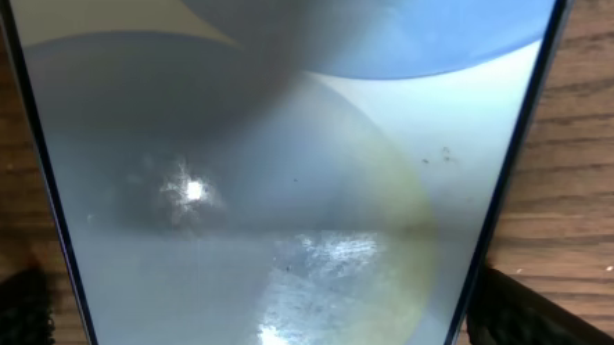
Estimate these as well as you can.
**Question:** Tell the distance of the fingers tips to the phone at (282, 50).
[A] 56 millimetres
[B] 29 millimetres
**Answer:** A

